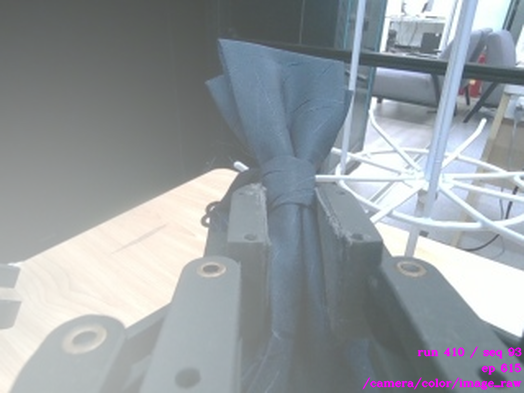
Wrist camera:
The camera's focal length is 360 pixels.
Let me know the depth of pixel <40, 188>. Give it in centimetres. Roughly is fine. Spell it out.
One hundred five centimetres.

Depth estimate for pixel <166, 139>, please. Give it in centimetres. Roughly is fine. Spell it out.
One hundred thirty-eight centimetres.

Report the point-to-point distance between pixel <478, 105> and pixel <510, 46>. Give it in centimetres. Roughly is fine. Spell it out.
Fifty-two centimetres.

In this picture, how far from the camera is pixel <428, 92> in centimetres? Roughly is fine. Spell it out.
Two hundred ninety-seven centimetres.

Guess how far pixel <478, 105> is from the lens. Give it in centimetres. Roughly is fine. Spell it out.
Three hundred twenty-nine centimetres.

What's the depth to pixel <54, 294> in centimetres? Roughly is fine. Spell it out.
Thirty-nine centimetres.

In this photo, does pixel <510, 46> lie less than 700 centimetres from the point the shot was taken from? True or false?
True.

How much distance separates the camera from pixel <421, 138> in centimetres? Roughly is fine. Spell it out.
Two hundred eighty-two centimetres.

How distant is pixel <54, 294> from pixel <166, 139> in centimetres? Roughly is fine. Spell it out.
One hundred six centimetres.

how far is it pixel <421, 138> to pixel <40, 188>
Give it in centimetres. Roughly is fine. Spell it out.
Two hundred sixty-five centimetres.

